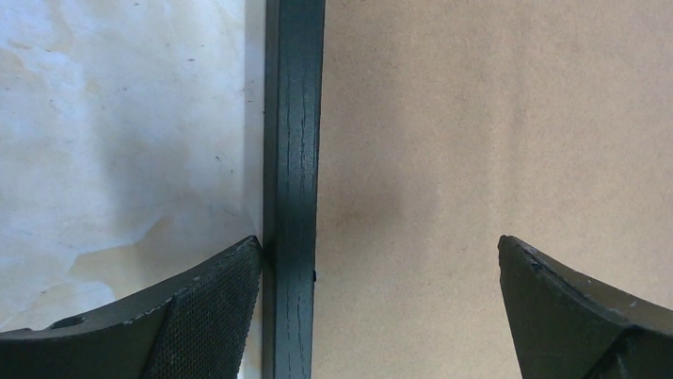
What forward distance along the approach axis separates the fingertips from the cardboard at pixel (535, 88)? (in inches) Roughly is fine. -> 4 inches forward.
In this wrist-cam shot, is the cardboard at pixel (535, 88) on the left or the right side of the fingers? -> Right for the cardboard at pixel (535, 88).
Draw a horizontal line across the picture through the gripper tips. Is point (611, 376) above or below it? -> In the picture, point (611, 376) is below the gripper tips.
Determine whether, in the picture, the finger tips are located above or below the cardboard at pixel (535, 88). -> The finger tips appear below the cardboard at pixel (535, 88) in the picture.
